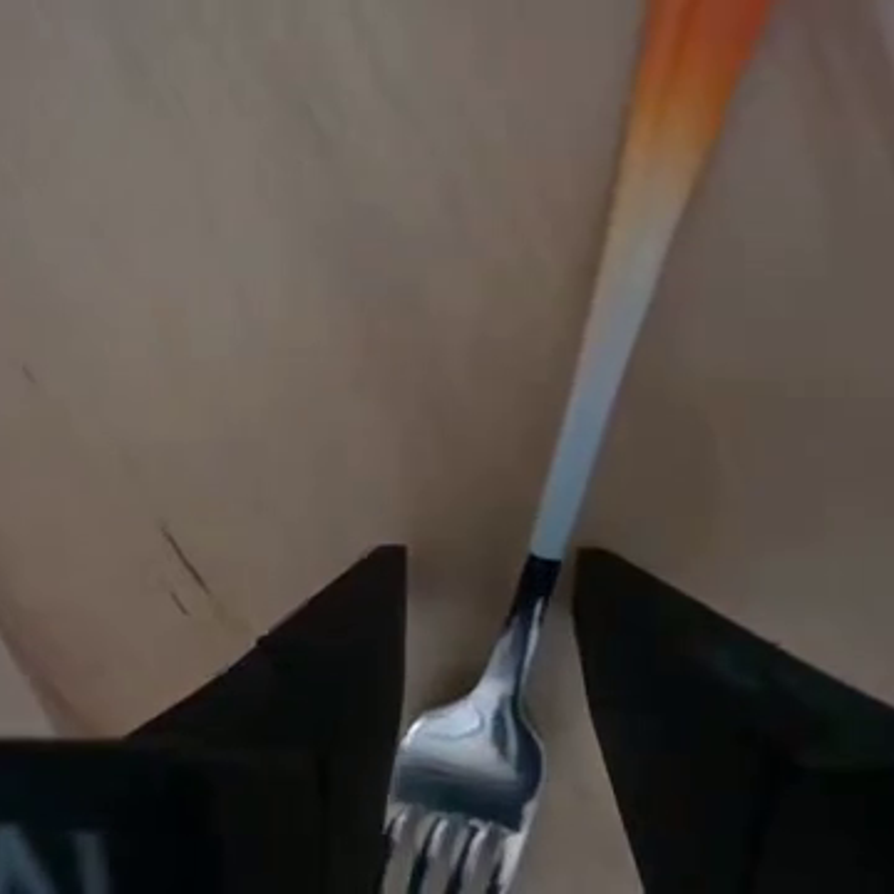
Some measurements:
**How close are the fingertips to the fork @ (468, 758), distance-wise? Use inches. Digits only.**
1.1

